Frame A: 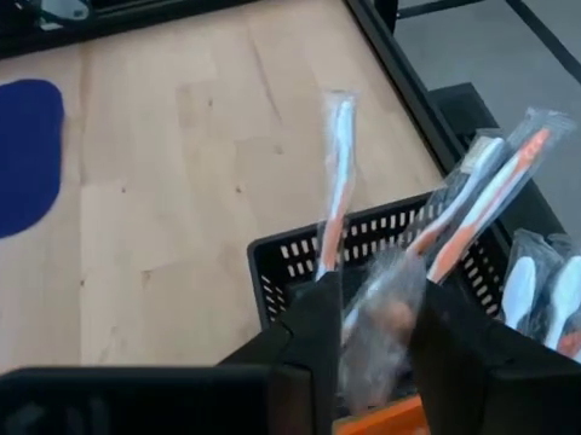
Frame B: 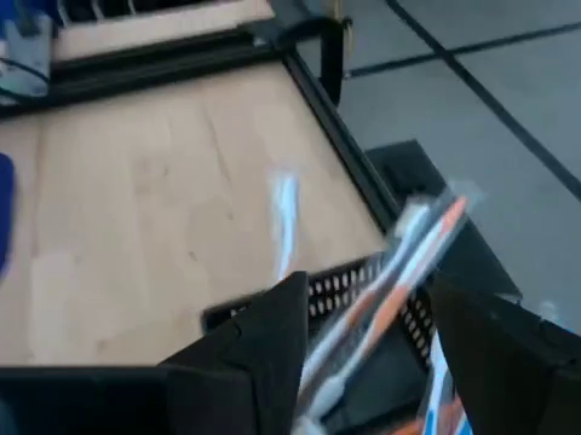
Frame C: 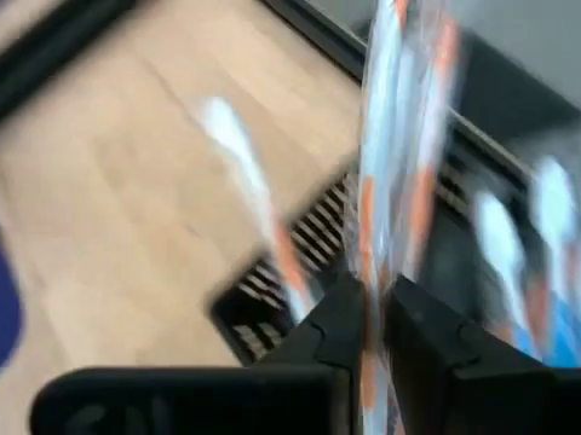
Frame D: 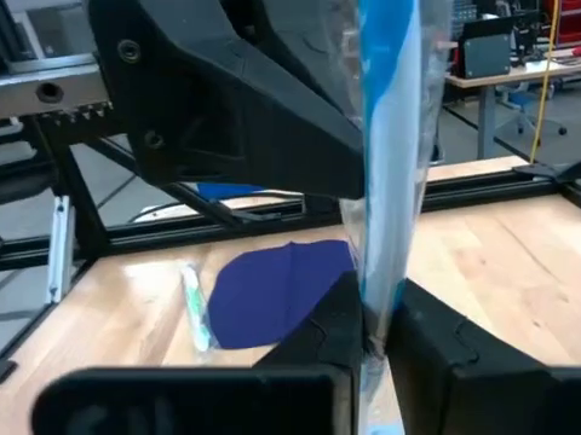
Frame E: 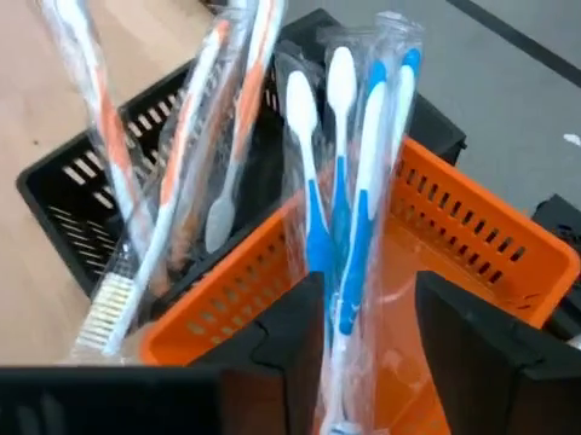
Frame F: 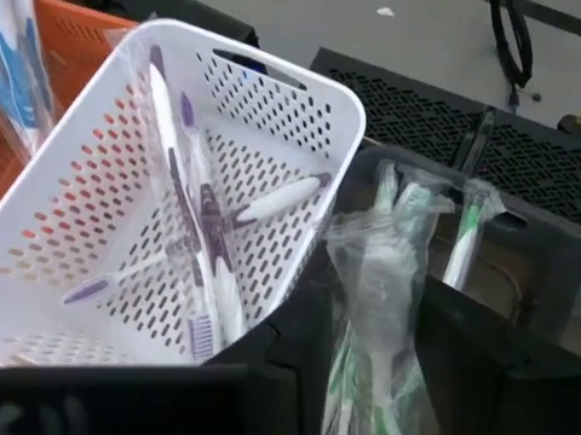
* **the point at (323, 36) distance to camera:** 132.6 cm
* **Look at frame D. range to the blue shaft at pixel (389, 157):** 6.9 cm
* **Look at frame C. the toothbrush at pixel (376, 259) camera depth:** 9.7 cm
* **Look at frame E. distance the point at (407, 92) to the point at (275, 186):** 10.7 cm
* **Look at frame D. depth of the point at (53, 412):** 3.9 cm
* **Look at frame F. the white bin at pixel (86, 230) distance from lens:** 25.9 cm
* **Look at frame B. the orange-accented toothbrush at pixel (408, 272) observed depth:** 26.6 cm
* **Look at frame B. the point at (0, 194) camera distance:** 41.4 cm
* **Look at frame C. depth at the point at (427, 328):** 6.9 cm
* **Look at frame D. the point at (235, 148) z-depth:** 9.9 cm
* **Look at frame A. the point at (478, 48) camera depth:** 158.8 cm
